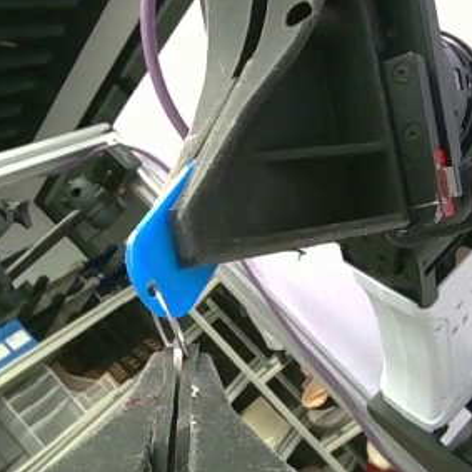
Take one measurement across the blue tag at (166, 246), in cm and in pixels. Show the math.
Physical span: about 2.8 cm
Edge pixels: (157, 200), (181, 316)
Span in pixels = sqrt((181 - 157)^2 + (316 - 200)^2) = 118 px
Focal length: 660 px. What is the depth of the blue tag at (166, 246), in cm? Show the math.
Distance from the camera = focal length * physical span / span in pixels = 660 * 2.8 / 118 = 15.7 cm
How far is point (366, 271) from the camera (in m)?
0.36
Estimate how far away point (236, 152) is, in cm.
16.1
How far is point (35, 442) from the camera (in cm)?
224.5
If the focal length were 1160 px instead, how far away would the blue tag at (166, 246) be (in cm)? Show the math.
Distance from the camera = focal length * physical span / span in pixels = 1160 * 2.8 / 118 = 27.5 cm
